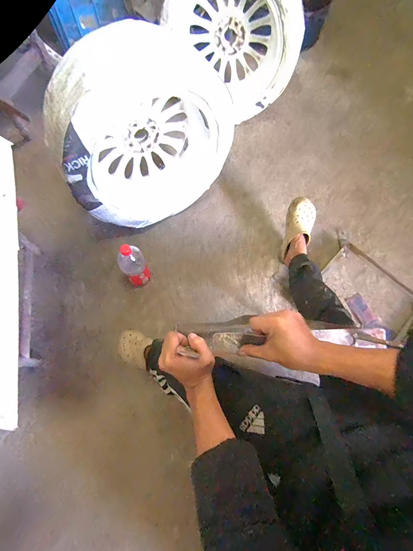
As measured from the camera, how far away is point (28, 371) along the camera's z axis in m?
0.832

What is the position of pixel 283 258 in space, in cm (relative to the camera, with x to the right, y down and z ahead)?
(31.2, -6.9, 102.6)

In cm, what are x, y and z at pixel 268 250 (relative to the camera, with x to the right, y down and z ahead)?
(26.7, -11.0, 109.2)

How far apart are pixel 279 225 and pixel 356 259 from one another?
36.4 cm

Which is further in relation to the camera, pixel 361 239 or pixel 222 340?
pixel 361 239

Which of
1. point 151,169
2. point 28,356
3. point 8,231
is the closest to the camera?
point 8,231

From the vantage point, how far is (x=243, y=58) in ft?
4.218

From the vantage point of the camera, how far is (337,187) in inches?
49.75

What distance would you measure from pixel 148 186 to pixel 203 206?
0.836 feet

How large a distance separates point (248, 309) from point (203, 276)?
0.224 metres

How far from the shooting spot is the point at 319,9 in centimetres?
182.2

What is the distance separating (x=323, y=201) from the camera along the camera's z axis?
1.194 metres

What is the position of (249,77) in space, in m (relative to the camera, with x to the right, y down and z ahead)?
(0.231, -1.064, 1.353)

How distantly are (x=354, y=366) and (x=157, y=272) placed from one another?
82.1 cm

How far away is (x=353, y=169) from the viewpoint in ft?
4.020

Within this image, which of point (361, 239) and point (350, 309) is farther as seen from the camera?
point (361, 239)

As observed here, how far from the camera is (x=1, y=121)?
1136 mm

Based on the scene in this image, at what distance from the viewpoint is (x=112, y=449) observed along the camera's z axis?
0.872 m

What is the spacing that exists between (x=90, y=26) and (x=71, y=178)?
4.641ft

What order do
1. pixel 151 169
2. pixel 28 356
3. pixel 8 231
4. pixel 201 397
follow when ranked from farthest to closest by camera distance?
pixel 151 169
pixel 28 356
pixel 8 231
pixel 201 397

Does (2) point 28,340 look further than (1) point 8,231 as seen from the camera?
Yes

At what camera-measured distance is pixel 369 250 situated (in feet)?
3.713

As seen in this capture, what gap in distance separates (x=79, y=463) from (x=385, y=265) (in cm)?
142.4
